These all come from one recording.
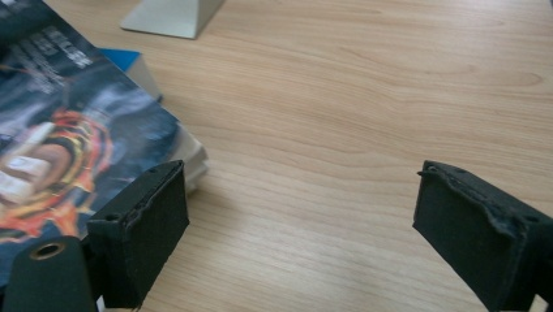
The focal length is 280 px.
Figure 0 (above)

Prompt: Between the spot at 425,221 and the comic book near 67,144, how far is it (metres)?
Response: ~0.149 m.

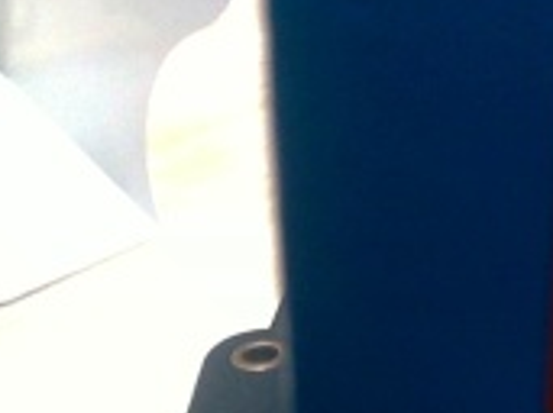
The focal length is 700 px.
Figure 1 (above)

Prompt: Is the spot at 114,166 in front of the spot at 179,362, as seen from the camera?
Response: No.

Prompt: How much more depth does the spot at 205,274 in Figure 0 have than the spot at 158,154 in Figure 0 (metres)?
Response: ~0.024 m.

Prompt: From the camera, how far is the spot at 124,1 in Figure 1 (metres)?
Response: ~0.315 m.

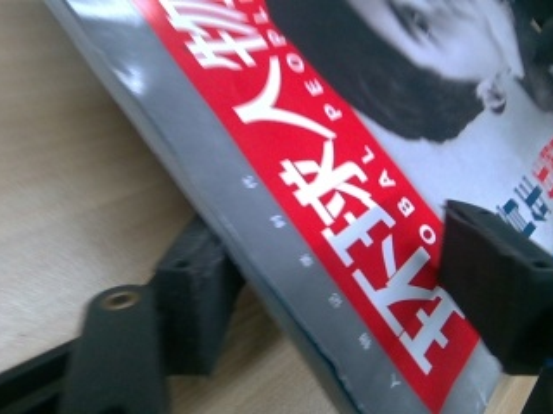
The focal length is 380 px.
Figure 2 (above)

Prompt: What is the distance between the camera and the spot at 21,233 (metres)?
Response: ~0.119 m.

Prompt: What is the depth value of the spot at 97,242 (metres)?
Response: ~0.127 m.

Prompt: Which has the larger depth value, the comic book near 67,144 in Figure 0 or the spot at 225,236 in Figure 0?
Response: The spot at 225,236 in Figure 0.

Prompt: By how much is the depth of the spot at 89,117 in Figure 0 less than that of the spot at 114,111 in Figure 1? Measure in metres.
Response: 0.211 m.

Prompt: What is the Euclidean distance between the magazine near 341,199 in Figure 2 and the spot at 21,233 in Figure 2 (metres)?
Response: ~0.098 m.

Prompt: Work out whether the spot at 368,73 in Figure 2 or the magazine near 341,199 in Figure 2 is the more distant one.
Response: The spot at 368,73 in Figure 2.

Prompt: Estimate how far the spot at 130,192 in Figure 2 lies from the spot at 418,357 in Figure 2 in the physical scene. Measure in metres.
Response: ~0.110 m.

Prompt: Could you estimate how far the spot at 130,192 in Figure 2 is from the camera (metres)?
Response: ~0.138 m.

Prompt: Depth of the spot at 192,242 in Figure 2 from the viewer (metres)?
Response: ~0.077 m.

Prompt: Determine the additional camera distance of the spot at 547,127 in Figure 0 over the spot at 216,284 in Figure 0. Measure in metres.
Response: ~0.032 m.

